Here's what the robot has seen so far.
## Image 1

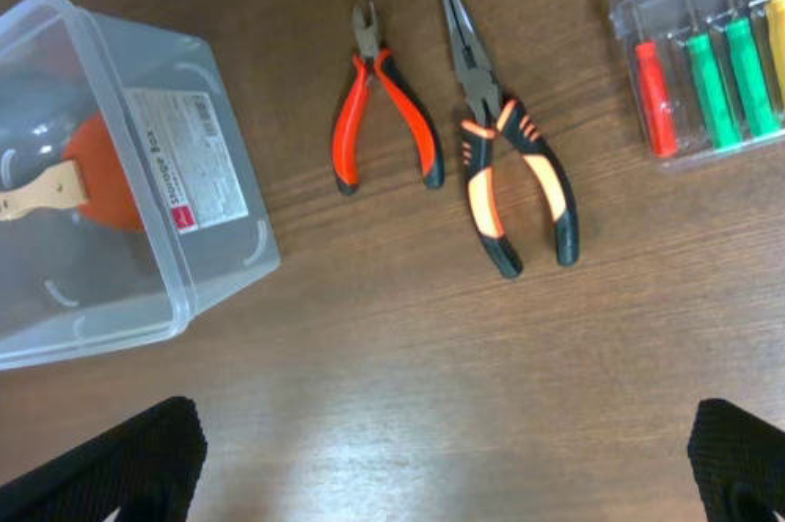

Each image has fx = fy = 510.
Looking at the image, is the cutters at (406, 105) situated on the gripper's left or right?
left

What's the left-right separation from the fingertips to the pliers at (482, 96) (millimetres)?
19 millimetres right

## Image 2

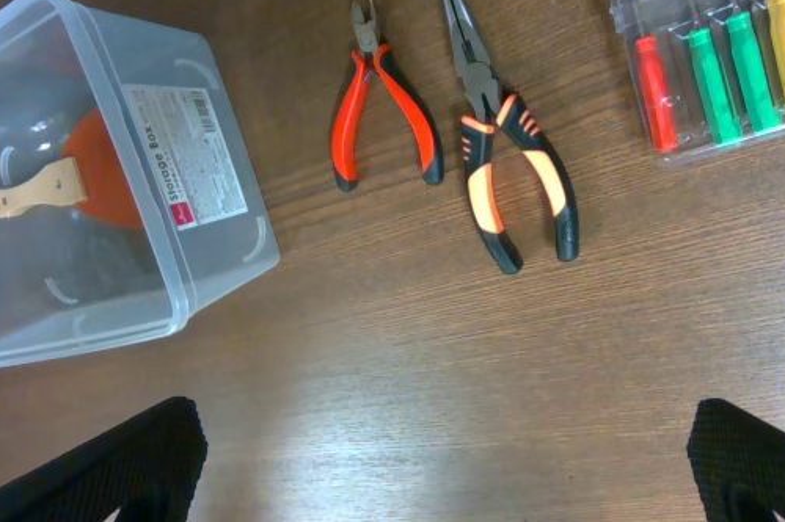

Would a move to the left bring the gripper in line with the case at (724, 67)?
nope

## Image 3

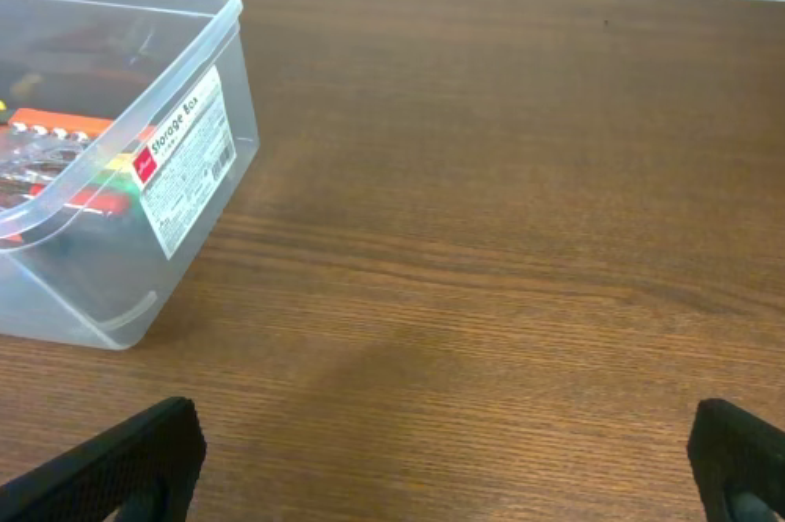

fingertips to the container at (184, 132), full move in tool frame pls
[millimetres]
124 millimetres left, 17 millimetres up, 165 millimetres forward

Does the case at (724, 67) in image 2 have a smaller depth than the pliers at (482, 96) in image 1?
yep

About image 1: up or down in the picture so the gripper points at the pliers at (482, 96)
up

